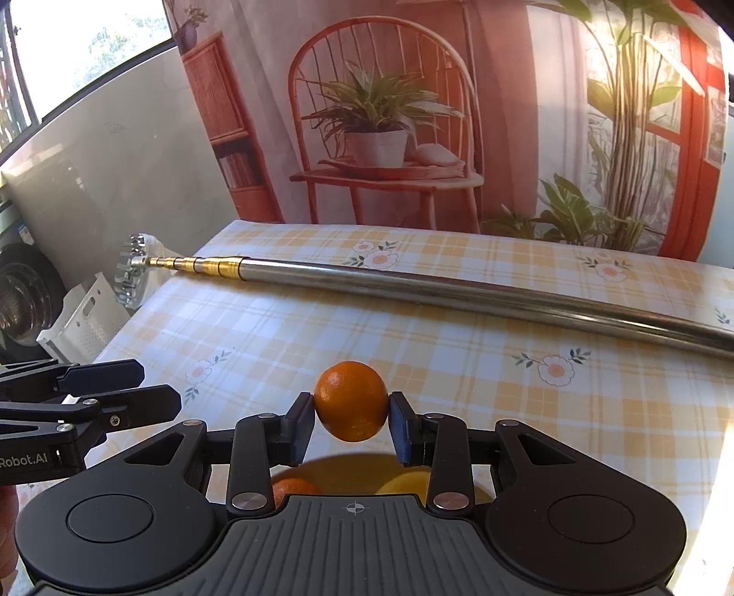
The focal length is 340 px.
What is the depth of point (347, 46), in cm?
50.4
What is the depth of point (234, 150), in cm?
81.4
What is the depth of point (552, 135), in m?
0.46
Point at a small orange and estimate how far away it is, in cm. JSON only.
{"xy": [350, 394], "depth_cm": 13.2}
